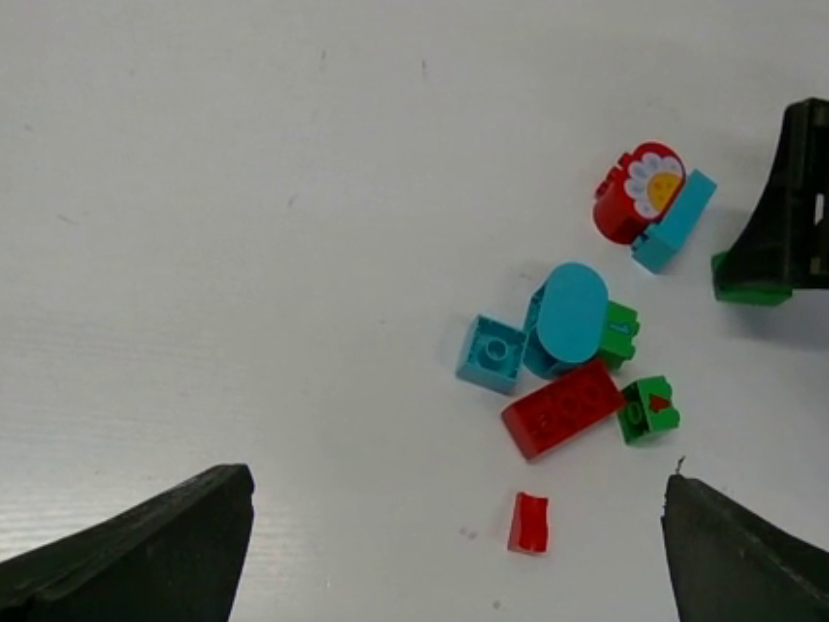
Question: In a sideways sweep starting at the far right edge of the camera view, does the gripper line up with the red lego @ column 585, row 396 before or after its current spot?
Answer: before

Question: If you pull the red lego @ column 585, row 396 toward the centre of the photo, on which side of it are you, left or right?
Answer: left

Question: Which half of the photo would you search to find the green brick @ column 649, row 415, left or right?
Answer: right

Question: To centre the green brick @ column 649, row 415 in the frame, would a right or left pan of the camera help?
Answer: right

